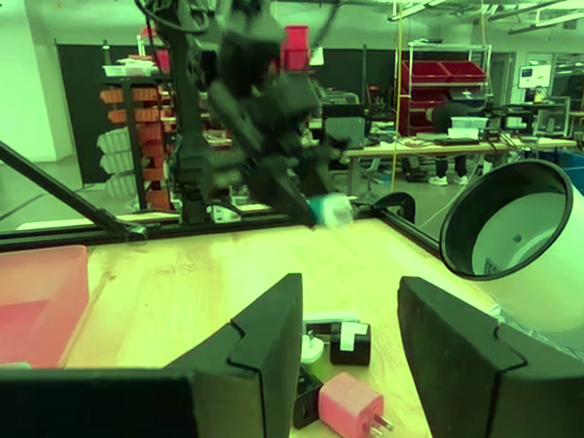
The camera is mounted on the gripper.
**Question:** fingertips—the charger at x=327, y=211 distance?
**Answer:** The gap is 10.7 in.

